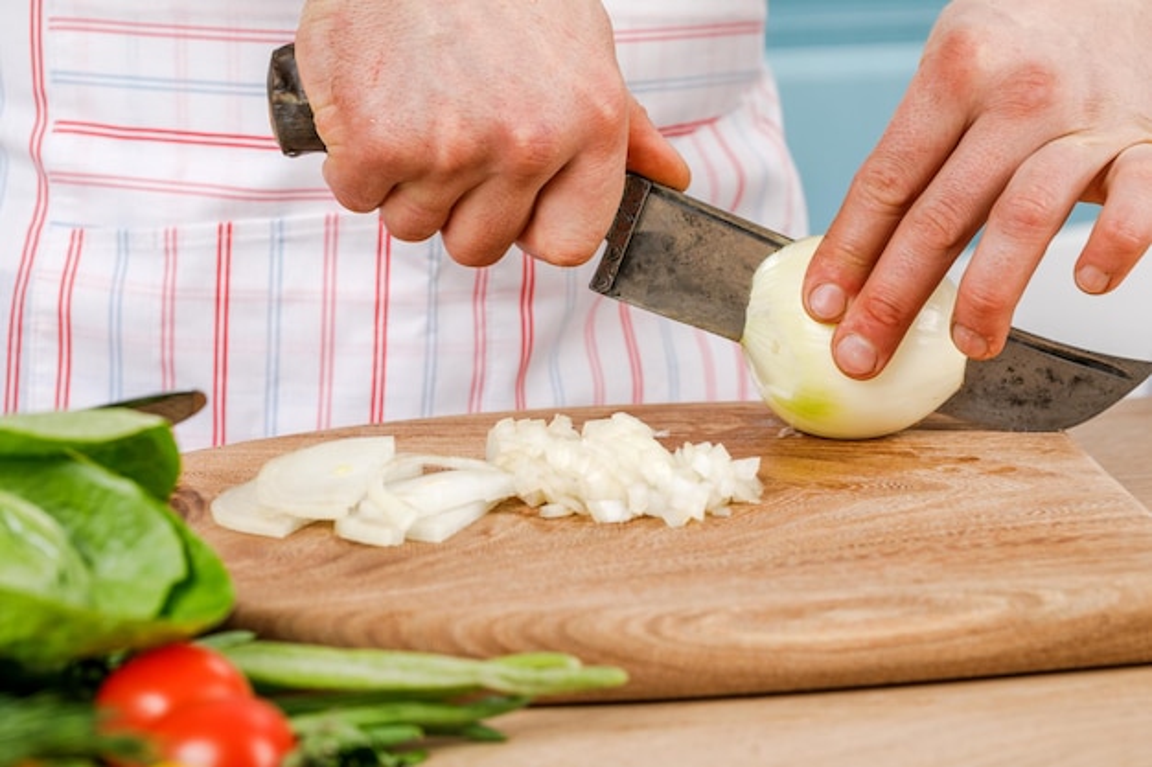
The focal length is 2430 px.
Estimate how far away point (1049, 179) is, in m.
0.946
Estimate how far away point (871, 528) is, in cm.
90.1
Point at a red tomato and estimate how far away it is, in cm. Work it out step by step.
Pixel: (168, 685)
Endpoints: (96, 701), (236, 668)
Size in pixels = √((236 - 96)² + (701 - 668)²) = 144 px
Real size ≈ 4.2 cm
Distance = focal length · real size / size in pixels = 2430 · 4.2 / 144 = 70.9 cm
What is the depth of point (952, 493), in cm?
94.2
